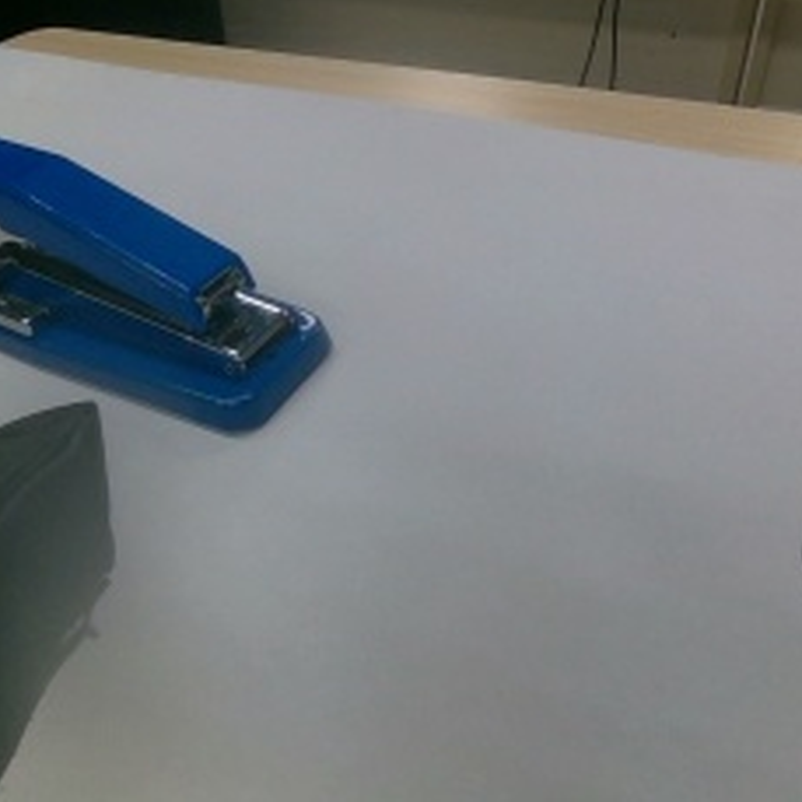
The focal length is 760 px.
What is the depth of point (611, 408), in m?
0.214
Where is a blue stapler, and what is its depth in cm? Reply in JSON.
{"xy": [106, 295], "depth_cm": 23.6}
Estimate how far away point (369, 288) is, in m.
0.267
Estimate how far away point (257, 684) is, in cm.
16.3
